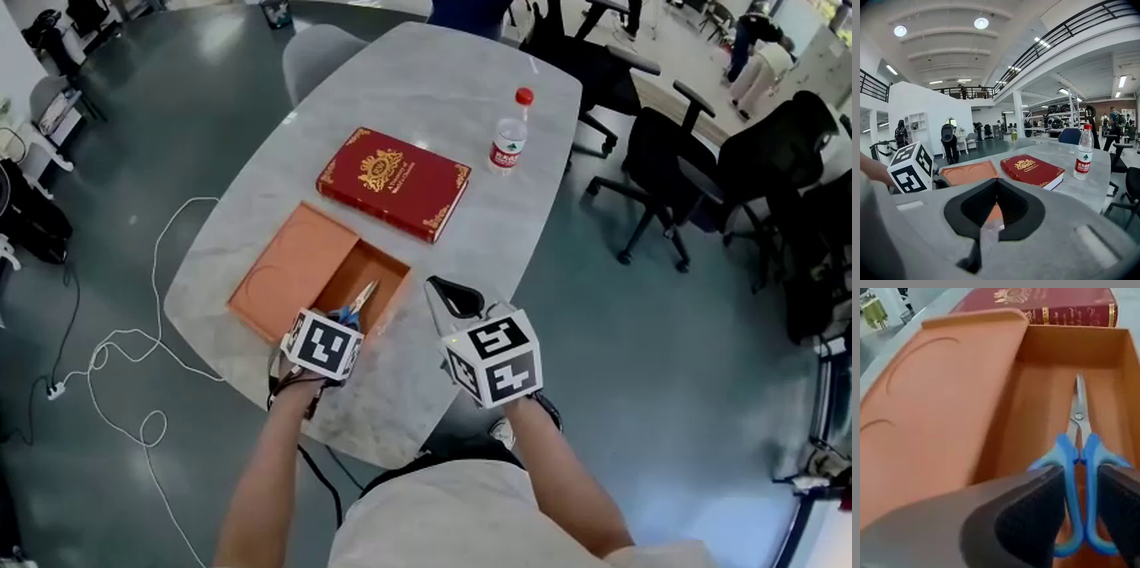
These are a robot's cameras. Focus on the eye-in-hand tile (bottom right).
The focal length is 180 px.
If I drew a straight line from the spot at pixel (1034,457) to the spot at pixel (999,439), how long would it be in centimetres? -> ~3.8 cm.
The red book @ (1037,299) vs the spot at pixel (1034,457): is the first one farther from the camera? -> Yep.
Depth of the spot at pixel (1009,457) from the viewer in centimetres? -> ~16.8 cm.
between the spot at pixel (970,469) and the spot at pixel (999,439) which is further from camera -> The spot at pixel (999,439).
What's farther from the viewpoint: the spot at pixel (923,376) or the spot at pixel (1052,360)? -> The spot at pixel (1052,360).
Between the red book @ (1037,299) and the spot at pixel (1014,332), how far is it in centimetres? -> ~13.9 cm.
